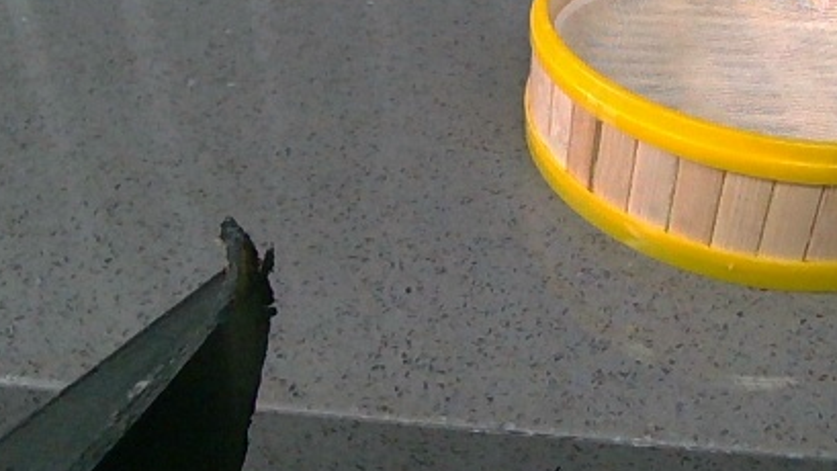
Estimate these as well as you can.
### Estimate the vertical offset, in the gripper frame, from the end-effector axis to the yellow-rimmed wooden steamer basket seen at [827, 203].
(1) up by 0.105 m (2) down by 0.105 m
2

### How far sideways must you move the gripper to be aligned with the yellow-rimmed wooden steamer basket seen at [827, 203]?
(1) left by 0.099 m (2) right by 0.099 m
2

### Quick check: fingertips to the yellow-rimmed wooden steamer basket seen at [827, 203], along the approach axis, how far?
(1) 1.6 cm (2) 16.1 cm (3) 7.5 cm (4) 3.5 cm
2

